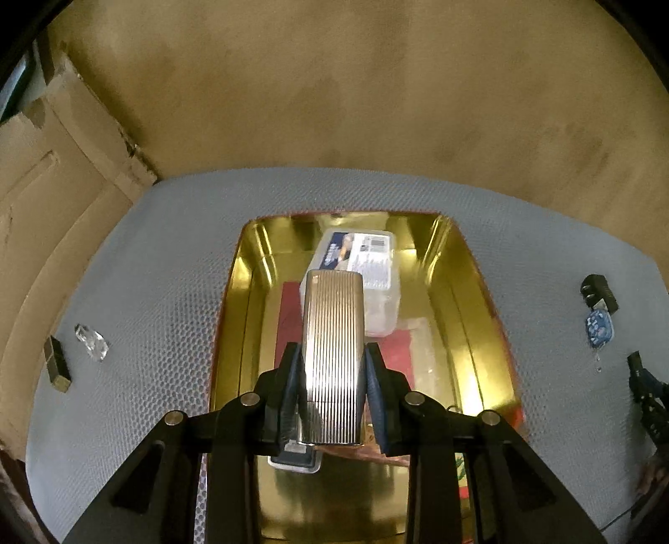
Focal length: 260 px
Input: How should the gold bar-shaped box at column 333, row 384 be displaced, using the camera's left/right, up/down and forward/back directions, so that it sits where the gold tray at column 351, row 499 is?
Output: 1.3 centimeters right, then 11.4 centimeters down, then 3.0 centimeters forward
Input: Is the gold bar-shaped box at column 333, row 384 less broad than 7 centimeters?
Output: yes
